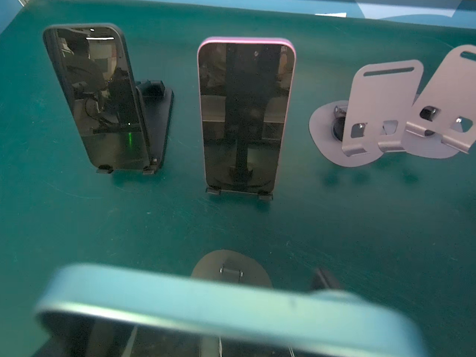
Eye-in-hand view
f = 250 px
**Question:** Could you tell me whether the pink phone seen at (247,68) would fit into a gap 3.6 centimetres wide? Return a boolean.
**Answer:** false

